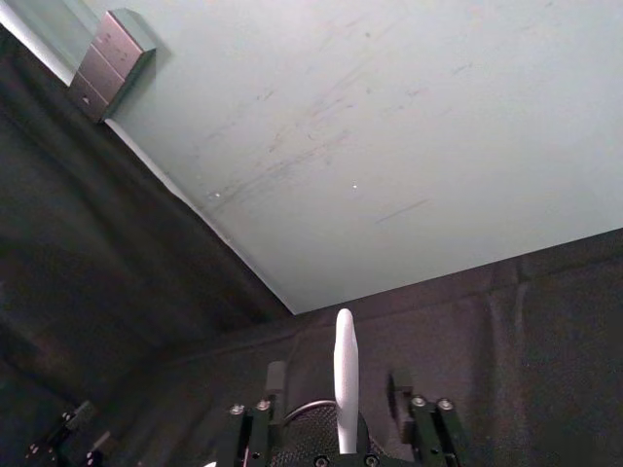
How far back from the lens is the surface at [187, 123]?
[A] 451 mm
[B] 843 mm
[B] 843 mm
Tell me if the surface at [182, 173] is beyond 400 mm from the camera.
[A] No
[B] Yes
[B] Yes
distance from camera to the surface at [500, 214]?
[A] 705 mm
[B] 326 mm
[A] 705 mm
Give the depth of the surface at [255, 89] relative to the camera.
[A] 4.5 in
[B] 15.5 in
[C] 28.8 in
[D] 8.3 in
[C] 28.8 in
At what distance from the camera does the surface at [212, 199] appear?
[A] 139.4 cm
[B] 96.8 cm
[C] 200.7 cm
[B] 96.8 cm
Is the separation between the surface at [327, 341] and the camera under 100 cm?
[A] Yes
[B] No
[A] Yes
